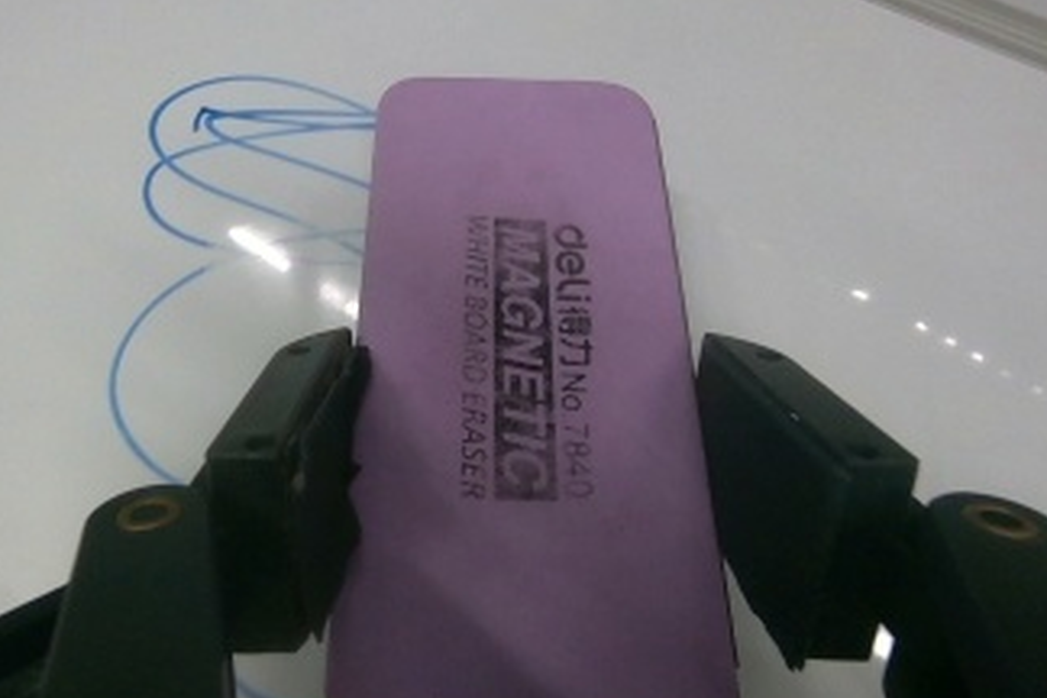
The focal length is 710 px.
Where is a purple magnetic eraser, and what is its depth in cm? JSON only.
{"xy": [534, 625], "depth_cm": 7.8}
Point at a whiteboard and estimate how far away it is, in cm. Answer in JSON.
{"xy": [30, 318], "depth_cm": 13.7}
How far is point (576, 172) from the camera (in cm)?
10.3
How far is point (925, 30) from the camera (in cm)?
18.1
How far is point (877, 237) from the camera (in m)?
0.151
